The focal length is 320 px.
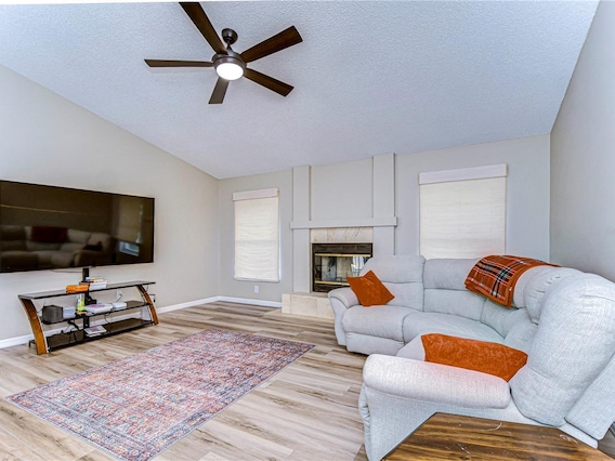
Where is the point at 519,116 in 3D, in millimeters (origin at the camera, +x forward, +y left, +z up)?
(3494, -2242, 1215)

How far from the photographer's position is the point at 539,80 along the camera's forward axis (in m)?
2.95

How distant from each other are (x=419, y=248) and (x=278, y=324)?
2.14 meters

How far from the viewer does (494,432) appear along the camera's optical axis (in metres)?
0.93

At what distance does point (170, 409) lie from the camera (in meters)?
2.12

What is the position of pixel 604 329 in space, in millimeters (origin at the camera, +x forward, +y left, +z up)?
(1094, -978, -327)

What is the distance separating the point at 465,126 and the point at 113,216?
440 cm

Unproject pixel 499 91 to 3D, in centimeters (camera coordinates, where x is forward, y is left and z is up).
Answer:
(314, -183, 133)

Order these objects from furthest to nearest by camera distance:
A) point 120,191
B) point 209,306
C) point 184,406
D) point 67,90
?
1. point 209,306
2. point 120,191
3. point 67,90
4. point 184,406

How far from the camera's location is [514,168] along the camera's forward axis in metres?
3.90

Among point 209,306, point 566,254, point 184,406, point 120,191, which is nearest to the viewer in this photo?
point 184,406

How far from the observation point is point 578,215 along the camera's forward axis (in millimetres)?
2614

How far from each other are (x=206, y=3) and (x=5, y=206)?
9.01 ft

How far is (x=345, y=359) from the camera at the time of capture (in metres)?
2.99

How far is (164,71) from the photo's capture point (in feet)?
8.78

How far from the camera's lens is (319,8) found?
7.97 ft

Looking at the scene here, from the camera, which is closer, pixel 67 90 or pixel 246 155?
pixel 67 90

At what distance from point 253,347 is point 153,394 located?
1.15 metres

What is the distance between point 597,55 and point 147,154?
5.01m

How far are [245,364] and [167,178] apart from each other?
3.40 metres

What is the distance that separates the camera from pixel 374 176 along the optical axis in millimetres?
4638

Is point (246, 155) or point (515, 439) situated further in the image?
point (246, 155)

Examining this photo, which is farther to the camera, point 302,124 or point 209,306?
point 209,306
